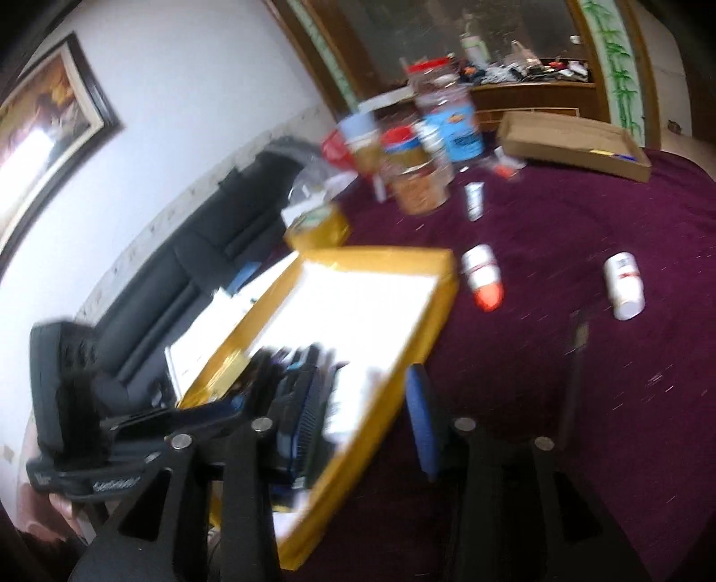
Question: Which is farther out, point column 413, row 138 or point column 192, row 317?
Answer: Point column 192, row 317

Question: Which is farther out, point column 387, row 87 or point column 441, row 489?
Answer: Point column 387, row 87

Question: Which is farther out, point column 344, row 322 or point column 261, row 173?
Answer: Point column 261, row 173

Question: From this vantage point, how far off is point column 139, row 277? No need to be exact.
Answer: About 97 cm

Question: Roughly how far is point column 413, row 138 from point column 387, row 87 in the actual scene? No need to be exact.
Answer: About 141 cm

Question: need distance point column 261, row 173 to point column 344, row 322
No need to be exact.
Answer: About 127 cm

